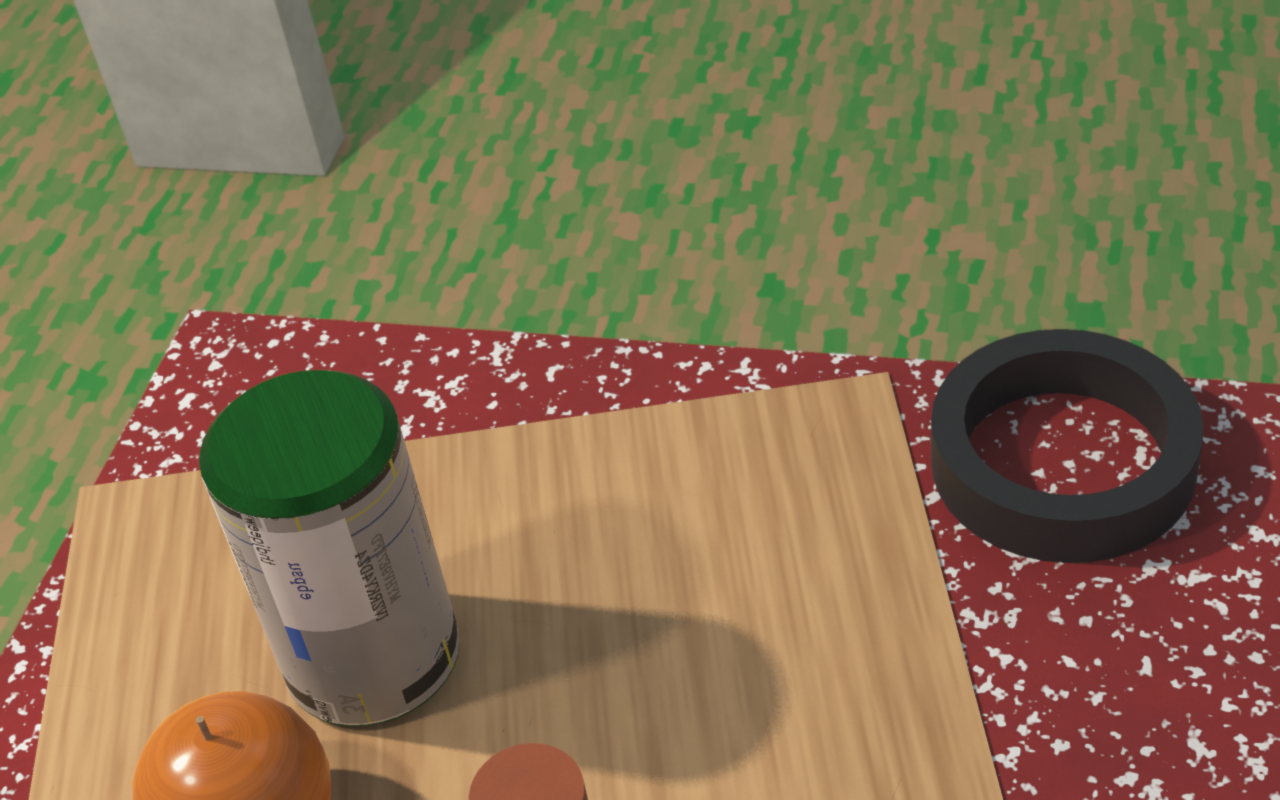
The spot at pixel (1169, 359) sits 2.0 m from the camera.
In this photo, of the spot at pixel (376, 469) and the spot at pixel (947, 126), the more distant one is the spot at pixel (947, 126).
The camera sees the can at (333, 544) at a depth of 0.6 m.
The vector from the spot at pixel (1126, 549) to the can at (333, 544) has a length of 0.3 m.
